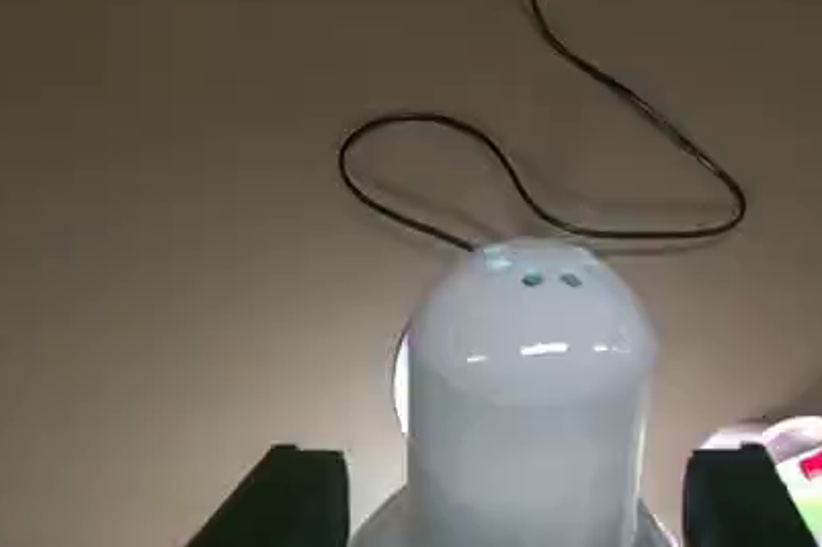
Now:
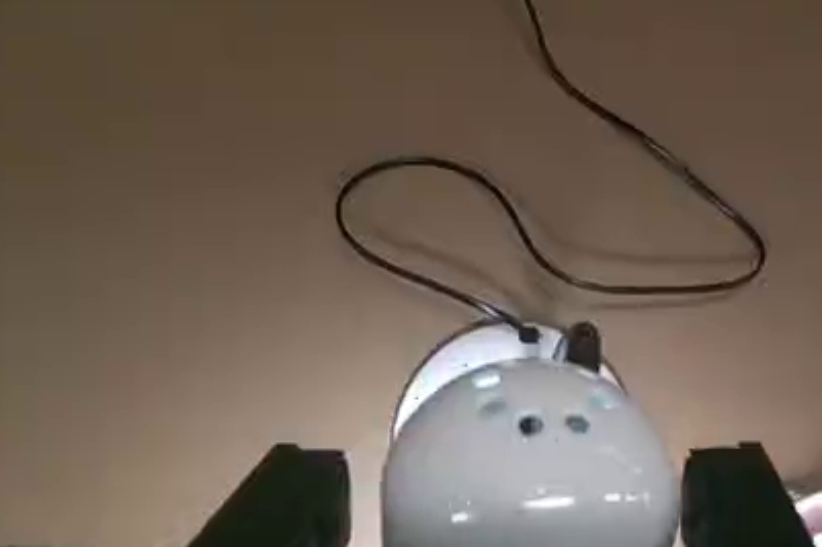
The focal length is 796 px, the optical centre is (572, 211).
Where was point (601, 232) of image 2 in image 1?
[591, 185]
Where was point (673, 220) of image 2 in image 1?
[659, 174]
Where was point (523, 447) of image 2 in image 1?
[525, 298]
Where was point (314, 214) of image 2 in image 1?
[319, 166]
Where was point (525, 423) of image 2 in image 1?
[527, 279]
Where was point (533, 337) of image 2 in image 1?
hidden
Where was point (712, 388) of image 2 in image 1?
[695, 330]
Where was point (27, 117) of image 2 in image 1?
[42, 73]
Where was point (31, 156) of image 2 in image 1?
[47, 110]
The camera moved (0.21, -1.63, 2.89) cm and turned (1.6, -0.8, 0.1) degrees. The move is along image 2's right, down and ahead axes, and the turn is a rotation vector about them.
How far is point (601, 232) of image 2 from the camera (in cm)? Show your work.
Same point in image 1: (591, 185)
Lens distortion: small
With the camera's turn undone = (591, 185) rotated by (-1.6, 0.8, -0.1) degrees = (602, 207)
Disparity in y = 207 - 232 = -25 px
Pixels from centre = 207 - 211 = -4 px
Depth = (focal length * move down - pixels from centre * move ahead) / disparity = (796 * (-1.63) - (-4) * 2.89) / (-25) = (-1297.48 - (-11.56)) / (-25) = -1285.92 / (-25) = 51.4 cm
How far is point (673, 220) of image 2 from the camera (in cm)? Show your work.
Same point in image 1: (659, 174)
Lens distortion: small
With the camera's turn undone = (659, 174) rotated by (-1.6, 0.8, -0.1) degrees = (670, 196)
Disparity in y = 196 - 220 = -24 px
Pixels from centre = 196 - 211 = -15 px
Depth = (focal length * move down - pixels from centre * move ahead) / disparity = (796 * (-1.63) - (-15) * 2.89) / (-24) = (-1297.48 - (-43.35)) / (-24) = -1254.13 / (-24) = 52.3 cm
